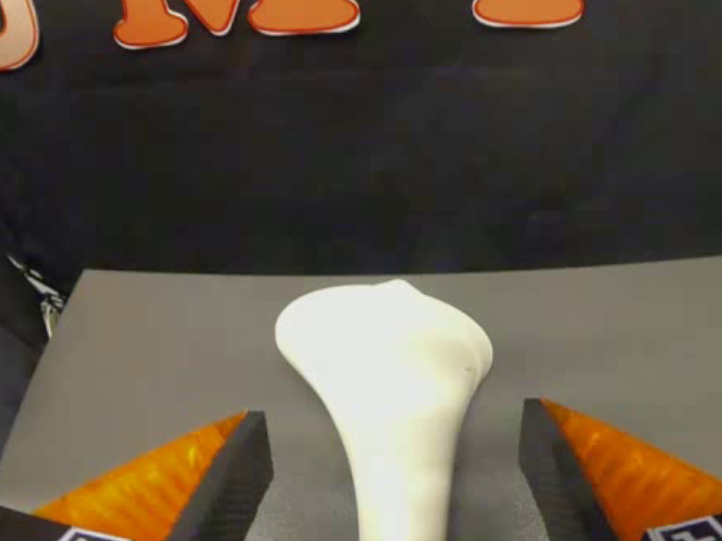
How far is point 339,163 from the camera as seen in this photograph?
943 millimetres

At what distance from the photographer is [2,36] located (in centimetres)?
70.3

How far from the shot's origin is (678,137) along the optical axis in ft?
2.758

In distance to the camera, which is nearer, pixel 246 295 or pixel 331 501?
pixel 331 501

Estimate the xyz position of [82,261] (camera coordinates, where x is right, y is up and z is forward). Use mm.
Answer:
(-706, 6, 1227)

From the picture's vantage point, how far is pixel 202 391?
1.134 ft

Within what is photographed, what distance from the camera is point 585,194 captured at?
0.969 meters

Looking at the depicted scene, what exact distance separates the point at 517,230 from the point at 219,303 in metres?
0.782

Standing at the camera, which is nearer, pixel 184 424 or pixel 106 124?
pixel 184 424

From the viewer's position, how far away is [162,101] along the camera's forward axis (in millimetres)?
837

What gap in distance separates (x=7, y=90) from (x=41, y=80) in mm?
96

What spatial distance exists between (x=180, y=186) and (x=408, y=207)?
1.486ft

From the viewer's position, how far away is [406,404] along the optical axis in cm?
27.5

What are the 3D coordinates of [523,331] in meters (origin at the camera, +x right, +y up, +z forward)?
(0.115, -0.052, 0.369)

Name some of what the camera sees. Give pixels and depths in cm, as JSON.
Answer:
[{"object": "grey tabletop", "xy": [662, 333], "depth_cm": 35.0}, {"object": "white garment steamer", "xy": [390, 447], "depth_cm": 25.8}, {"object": "black cloth wall", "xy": [398, 134], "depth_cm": 88.6}]

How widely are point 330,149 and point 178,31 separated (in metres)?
0.354

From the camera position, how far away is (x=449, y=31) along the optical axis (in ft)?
2.383

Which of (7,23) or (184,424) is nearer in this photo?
(184,424)
